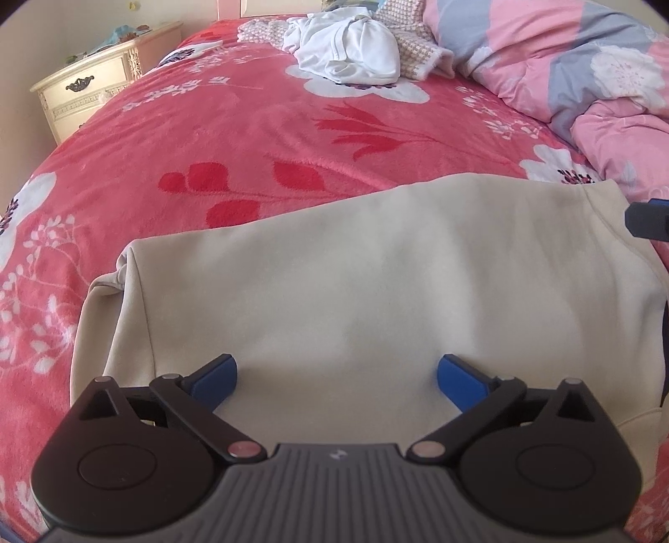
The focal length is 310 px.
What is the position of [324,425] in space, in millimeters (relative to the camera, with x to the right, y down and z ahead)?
(-6, 60, 130)

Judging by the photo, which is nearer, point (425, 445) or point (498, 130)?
point (425, 445)

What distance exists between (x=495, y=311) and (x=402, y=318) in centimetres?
5.1

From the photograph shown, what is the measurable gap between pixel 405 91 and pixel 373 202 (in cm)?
33.7

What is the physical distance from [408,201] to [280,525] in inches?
7.53

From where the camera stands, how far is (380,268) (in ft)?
0.574

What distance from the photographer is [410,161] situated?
293mm

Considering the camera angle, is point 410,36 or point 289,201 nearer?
point 289,201

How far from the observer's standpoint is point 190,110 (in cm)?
34.6

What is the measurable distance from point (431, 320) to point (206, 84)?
1.668ft

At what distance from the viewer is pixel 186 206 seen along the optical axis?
0.245 m

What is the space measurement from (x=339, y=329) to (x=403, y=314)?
33mm

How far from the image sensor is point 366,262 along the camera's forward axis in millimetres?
178

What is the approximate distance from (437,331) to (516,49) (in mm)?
516

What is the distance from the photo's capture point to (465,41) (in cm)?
40.1

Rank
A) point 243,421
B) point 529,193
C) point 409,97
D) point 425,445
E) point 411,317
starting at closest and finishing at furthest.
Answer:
1. point 425,445
2. point 243,421
3. point 411,317
4. point 529,193
5. point 409,97

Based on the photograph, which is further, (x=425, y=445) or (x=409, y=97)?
(x=409, y=97)

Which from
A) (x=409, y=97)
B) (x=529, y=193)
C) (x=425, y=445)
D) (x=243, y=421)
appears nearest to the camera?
(x=425, y=445)

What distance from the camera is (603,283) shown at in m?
0.171

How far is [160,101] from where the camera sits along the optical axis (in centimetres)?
36.9

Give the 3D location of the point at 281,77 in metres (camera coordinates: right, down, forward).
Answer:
(-0.093, -0.347, 0.425)

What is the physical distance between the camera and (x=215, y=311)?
164 mm

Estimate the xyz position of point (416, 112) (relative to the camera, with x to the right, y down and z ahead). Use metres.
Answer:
(0.106, -0.238, 0.368)
